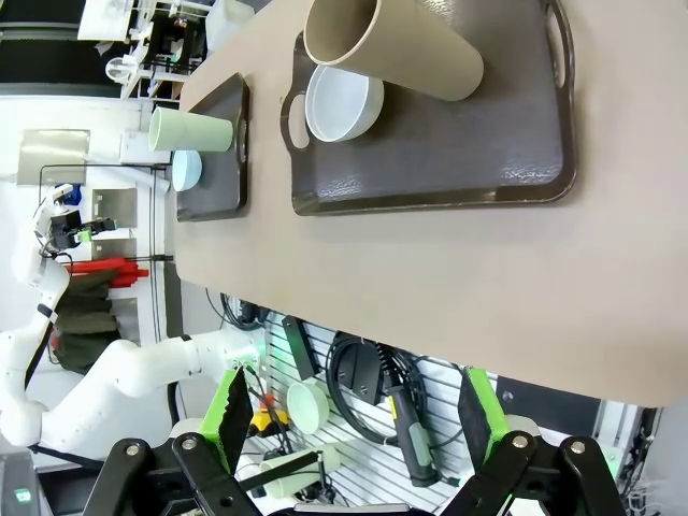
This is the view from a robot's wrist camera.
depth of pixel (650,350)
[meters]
0.24 m

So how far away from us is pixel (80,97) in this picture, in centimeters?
311 cm

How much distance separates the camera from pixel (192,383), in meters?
3.67 m

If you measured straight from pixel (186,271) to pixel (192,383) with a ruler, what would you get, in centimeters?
314 cm

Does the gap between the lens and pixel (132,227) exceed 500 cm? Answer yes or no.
no

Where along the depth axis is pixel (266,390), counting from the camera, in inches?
38 in

